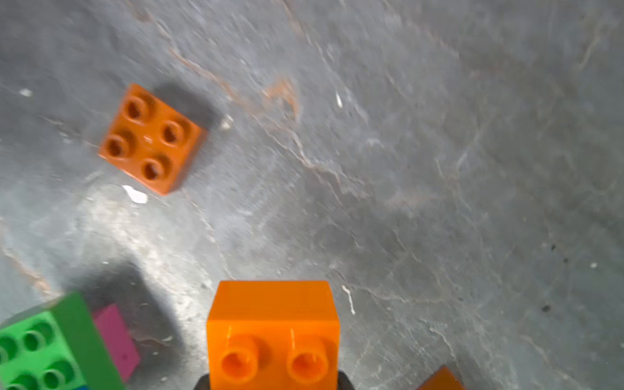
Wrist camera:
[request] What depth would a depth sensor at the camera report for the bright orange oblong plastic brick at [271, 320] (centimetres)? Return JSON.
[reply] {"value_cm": 7.5}
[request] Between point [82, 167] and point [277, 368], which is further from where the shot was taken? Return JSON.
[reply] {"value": "point [82, 167]"}
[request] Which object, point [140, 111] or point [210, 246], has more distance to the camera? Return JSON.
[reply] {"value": "point [210, 246]"}
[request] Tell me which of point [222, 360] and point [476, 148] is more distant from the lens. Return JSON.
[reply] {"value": "point [476, 148]"}
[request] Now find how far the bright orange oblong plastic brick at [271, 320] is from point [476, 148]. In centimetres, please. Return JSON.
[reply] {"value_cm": 13.1}
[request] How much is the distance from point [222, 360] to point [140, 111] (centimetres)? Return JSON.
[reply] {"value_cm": 9.7}
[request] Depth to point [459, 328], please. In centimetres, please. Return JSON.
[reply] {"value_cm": 17.1}
